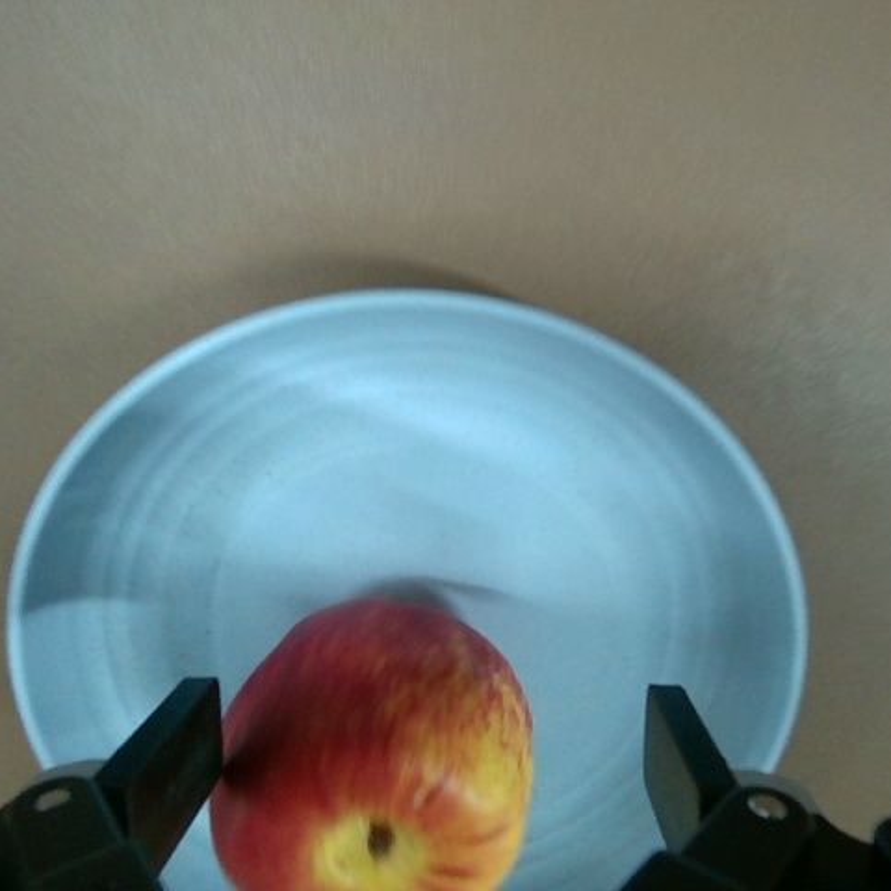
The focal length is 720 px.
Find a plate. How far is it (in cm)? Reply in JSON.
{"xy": [466, 446], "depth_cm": 18.1}
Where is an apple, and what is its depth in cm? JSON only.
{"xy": [381, 769], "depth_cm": 12.9}
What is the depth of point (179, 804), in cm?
12.9
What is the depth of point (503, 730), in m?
0.140
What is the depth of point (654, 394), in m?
0.165
